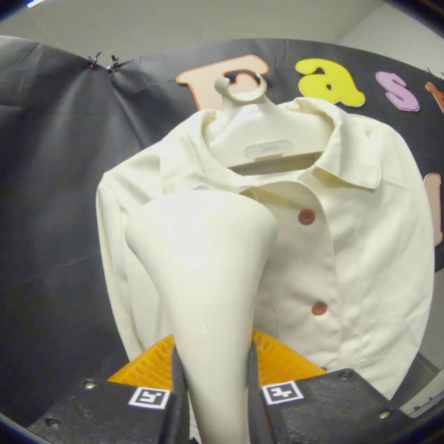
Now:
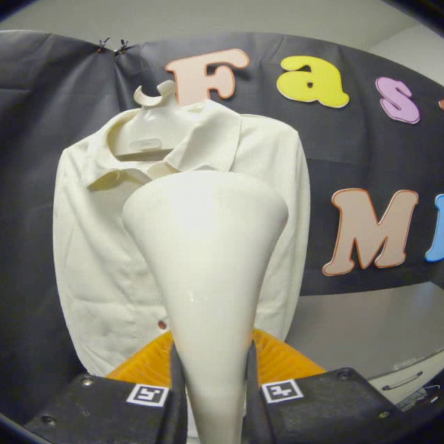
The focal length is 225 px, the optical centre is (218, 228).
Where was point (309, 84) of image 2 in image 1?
[328, 86]
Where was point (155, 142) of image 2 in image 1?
[284, 145]
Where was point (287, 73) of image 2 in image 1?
[305, 77]
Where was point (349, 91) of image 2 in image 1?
[362, 89]
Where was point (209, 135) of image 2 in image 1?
[347, 135]
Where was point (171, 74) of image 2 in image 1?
[186, 87]
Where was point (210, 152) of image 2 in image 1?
[356, 154]
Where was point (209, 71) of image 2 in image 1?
[225, 81]
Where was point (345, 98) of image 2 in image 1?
[362, 96]
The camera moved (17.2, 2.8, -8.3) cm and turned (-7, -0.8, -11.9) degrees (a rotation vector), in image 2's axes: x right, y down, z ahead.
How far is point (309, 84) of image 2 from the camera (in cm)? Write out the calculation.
In image 1: (328, 86)
Lens distortion: too large to triangulate
Depth by eye ≈ 52.3 cm
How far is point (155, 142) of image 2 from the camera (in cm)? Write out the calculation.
In image 1: (284, 145)
Lens distortion: too large to triangulate
Depth by eye ≈ 27.2 cm
